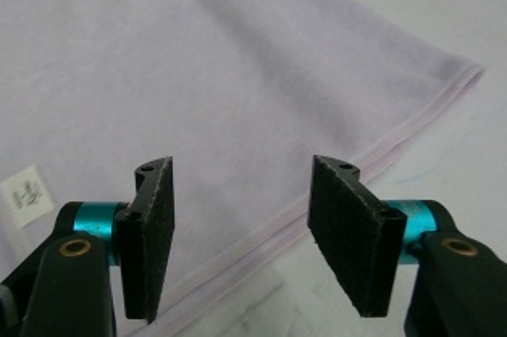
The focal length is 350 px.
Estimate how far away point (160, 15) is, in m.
0.239
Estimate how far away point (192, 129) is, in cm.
19.0
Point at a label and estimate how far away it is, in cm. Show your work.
Location: (28, 195)
Edges: (5, 208), (44, 186)
Size in pixels = sqrt((44 - 5)^2 + (208 - 186)^2) = 45 px
True size ≈ 2.1 cm
Depth = focal length * true size / size in pixels = 350 * 2.1 / 45 = 16.3 cm
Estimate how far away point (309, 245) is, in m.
0.158
